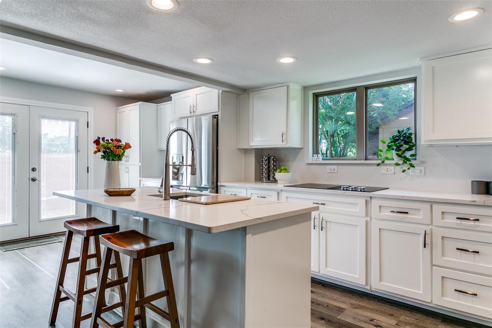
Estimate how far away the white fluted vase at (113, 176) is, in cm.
255.9
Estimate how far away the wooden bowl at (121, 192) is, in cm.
242.8
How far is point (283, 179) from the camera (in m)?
3.69
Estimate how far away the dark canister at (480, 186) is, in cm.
256.1
